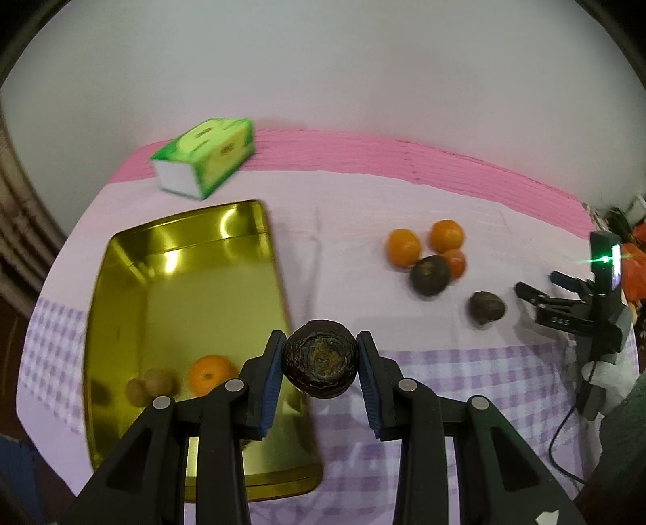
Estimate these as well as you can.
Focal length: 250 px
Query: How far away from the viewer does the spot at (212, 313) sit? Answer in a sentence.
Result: In camera coordinates, the spot at (212, 313) has a depth of 20.2 cm.
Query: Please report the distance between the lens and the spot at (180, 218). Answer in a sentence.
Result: The distance between the lens and the spot at (180, 218) is 20.8 cm.
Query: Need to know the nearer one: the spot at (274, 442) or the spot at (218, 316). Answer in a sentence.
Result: Of the two, the spot at (274, 442) and the spot at (218, 316), the one nearest the camera is the spot at (274, 442).
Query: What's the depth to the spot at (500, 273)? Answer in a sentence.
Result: In this image, the depth of the spot at (500, 273) is roughly 25.0 cm.
